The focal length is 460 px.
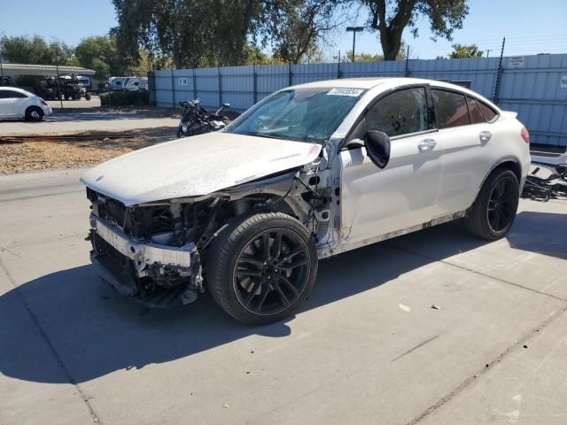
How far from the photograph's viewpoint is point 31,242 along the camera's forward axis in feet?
17.5

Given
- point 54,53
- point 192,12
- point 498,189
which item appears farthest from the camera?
point 54,53

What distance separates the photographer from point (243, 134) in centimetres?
443

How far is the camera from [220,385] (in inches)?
110

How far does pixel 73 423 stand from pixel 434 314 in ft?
8.55

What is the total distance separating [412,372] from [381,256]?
205 cm

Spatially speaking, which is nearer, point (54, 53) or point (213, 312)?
point (213, 312)

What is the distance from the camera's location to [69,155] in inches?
461

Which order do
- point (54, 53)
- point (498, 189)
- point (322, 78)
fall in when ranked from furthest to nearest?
point (54, 53)
point (322, 78)
point (498, 189)

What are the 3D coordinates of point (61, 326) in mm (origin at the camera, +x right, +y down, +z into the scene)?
(-1677, 860, 3488)

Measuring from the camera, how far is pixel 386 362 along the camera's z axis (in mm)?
3006

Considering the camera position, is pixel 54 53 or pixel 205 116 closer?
pixel 205 116

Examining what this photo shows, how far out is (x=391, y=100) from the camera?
4121 millimetres

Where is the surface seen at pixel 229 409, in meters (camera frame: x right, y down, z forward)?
(-0.30, 1.10, 2.58)

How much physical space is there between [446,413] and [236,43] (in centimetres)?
3354

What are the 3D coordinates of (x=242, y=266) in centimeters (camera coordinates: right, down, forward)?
(-30, 39, 331)

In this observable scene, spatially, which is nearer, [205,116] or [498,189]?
[498,189]

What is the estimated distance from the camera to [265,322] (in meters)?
3.45

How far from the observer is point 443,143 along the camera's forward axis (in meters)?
4.37

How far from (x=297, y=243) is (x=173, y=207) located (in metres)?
0.95

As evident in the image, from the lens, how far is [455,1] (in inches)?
933

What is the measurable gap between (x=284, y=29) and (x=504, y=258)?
33.6m

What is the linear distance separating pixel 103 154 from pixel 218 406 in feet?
34.3
